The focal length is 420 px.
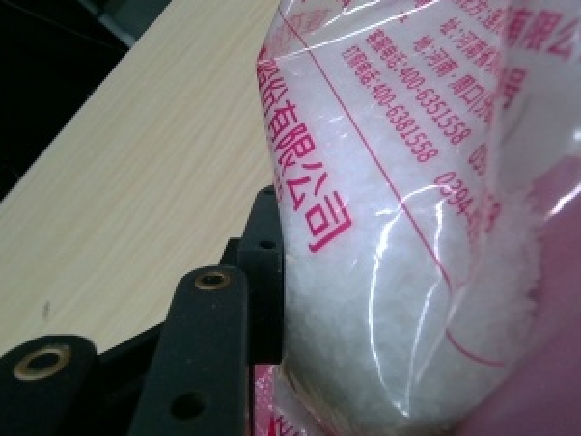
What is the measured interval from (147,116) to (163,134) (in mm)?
40

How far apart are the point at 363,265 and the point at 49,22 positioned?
5.513ft

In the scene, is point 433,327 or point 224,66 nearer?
point 433,327

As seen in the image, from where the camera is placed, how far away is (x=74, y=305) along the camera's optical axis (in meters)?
0.301

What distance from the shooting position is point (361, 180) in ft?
0.282

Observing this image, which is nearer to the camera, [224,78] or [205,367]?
[205,367]

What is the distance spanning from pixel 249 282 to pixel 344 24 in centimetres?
7.9

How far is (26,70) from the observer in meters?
1.371

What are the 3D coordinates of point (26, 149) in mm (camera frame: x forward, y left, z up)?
(1344, 802, 209)

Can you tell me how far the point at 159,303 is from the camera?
0.251 meters

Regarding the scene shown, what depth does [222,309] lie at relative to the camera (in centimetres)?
6.9

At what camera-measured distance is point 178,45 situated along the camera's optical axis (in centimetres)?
39.9

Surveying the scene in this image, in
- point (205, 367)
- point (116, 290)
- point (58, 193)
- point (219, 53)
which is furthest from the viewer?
point (58, 193)

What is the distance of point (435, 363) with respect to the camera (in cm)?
6.5

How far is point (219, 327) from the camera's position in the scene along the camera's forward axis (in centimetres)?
6.5

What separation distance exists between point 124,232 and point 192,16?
0.232 m

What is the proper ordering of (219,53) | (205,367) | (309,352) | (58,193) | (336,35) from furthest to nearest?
1. (58,193)
2. (219,53)
3. (336,35)
4. (309,352)
5. (205,367)

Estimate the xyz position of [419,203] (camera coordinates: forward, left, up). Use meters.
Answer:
(0.079, -0.025, 0.003)

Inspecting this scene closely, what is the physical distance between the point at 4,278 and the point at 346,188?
0.395 meters

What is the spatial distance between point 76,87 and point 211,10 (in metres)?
1.281

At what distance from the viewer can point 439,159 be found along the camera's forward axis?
0.083 meters

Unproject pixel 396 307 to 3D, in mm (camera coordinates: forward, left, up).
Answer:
(72, -19, -16)

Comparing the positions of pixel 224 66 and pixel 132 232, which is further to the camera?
pixel 224 66
